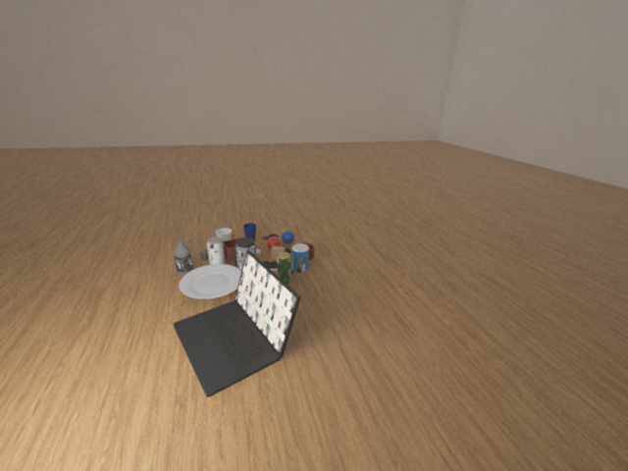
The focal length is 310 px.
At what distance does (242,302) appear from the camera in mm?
1116

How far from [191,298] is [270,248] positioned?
0.47 metres

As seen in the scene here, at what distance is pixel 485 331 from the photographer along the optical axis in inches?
42.23

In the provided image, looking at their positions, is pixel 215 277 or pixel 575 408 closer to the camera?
pixel 575 408

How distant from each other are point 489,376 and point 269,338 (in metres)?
0.66

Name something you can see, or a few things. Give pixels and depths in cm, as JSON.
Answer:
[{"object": "can", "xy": [284, 267], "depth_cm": 123.4}, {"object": "laptop", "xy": [240, 329], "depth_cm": 102.8}, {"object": "plate", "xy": [210, 281], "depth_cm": 128.6}]

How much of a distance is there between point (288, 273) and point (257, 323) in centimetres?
27.8

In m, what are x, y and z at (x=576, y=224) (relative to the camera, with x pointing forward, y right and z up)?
(1.978, 1.660, 0.071)

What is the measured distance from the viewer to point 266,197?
2260mm

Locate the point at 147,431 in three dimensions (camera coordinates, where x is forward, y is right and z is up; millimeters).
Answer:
(733, -390, -459)

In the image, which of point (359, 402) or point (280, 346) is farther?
point (280, 346)

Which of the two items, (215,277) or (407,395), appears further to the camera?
(215,277)

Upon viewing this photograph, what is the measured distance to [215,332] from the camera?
1012 mm

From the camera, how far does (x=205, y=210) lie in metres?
2.00

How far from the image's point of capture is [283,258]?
1.22 metres

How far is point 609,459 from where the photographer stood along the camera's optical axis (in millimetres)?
707

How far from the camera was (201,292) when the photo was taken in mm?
1213

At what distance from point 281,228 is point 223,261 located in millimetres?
475
